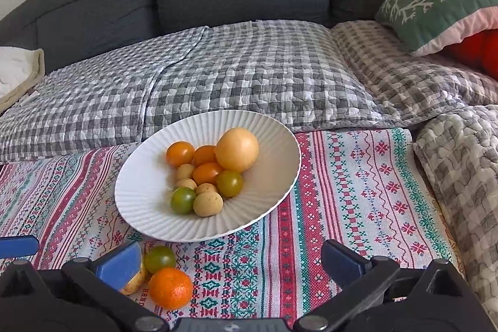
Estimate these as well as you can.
**Does the big yellow fruit @ (237, 148) surpass 2.3 cm in width?
A: Yes
B: No**
A

**Estimate depth: the big yellow fruit @ (237, 148).
A: 29 cm
B: 61 cm
C: 127 cm
D: 14 cm**
A

**What distance is there between the big yellow fruit @ (237, 148) and the green tomato @ (181, 199)?
A: 8 cm
B: 14 cm**
A

